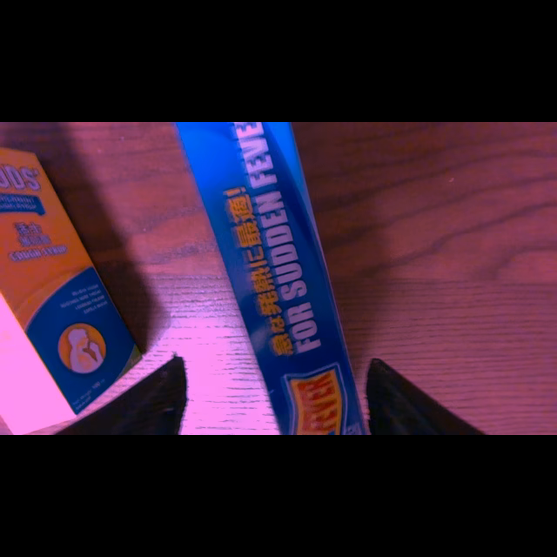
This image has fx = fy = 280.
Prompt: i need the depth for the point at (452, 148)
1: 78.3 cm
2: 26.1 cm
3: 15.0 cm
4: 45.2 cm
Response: 3

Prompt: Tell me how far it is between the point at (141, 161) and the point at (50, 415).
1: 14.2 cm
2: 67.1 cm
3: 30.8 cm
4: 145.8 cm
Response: 1

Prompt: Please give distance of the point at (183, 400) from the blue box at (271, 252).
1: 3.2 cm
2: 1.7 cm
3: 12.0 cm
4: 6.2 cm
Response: 4

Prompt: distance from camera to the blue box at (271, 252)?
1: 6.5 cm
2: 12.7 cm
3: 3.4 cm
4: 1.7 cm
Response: 1

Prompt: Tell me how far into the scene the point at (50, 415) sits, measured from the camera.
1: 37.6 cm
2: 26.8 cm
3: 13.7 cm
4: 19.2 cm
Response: 3

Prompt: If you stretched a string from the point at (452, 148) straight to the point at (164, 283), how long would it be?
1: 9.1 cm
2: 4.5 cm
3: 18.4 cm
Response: 3

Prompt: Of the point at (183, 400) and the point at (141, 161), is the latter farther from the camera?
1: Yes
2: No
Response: 1

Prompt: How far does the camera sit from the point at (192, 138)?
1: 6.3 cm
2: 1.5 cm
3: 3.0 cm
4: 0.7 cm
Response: 1

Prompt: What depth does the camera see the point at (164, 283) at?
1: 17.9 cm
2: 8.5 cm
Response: 1

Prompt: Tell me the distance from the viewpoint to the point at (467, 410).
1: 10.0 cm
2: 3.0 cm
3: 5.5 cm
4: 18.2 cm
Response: 4

